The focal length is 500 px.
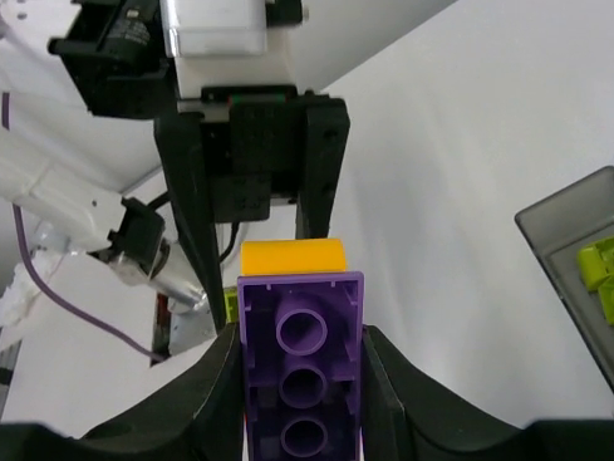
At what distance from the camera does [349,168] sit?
0.638m

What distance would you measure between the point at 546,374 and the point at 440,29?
48.2 cm

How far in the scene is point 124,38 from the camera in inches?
11.37

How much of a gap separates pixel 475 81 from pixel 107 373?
640mm

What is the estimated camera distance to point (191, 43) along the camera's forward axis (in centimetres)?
21.0

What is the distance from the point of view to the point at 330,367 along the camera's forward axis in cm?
13.0

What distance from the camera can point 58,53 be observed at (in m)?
0.294

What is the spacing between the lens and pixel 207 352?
0.118 metres

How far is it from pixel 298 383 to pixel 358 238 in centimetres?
44.2

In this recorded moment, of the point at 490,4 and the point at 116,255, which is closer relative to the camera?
the point at 116,255

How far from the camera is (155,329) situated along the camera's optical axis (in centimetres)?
69.8

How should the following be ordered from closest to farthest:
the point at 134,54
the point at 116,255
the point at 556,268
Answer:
the point at 134,54
the point at 556,268
the point at 116,255

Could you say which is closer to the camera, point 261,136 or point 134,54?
point 261,136

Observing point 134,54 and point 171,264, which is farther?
point 171,264

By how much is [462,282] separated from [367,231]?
0.138 metres

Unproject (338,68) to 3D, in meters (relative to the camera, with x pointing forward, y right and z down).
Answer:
(0.865, 0.054, -0.276)

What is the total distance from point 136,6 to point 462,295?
13.72 inches

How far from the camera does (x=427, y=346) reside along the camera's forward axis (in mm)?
450

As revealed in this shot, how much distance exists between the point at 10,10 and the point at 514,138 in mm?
448

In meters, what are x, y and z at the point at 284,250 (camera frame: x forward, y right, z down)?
(0.148, -0.007, 0.006)

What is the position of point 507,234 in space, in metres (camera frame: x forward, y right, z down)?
(0.461, 0.189, 0.004)

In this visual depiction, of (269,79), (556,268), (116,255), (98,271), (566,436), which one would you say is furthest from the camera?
(98,271)

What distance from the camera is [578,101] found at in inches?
19.31
